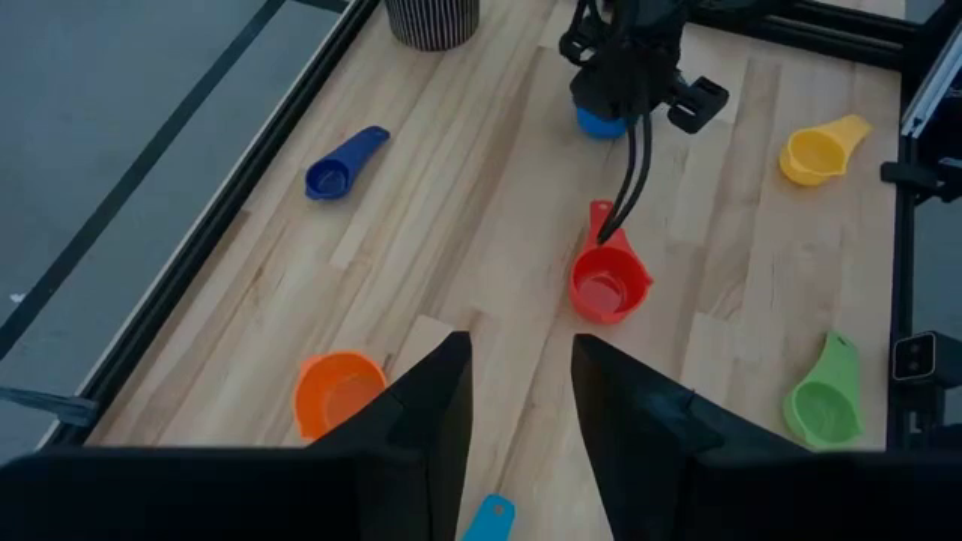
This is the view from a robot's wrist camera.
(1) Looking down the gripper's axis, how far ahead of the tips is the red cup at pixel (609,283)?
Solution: About 384mm
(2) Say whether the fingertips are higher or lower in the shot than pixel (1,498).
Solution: Higher
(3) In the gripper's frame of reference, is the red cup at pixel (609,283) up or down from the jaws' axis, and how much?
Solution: Down: 128mm
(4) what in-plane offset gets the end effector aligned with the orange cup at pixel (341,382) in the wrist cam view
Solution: Left: 149mm and down: 202mm
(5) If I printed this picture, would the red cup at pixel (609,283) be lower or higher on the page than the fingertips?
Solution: Higher
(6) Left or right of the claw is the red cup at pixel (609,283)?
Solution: Right
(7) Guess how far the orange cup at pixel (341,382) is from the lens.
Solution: About 469mm
